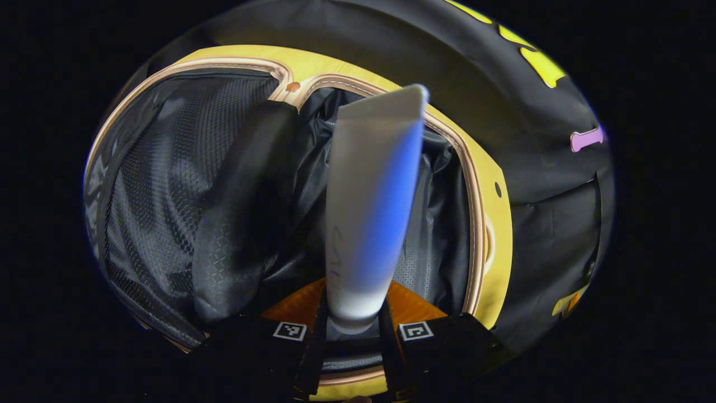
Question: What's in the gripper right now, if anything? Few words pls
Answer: a whitish squeeze tube

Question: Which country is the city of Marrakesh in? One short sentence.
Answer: Marrakesh is in Morocco.

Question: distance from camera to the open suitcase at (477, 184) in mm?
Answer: 174 mm

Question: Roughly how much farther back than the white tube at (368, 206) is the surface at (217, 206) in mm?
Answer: 23 mm

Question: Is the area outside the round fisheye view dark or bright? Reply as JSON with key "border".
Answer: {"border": "dark"}

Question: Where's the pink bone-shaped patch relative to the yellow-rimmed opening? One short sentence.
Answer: The pink bone-shaped patch is to the right of the yellow-rimmed opening, on the black surface.

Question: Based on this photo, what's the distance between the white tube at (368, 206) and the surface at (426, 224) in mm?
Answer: 174 mm

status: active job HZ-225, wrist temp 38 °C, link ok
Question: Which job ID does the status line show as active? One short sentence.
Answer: The active job is HZ-225.

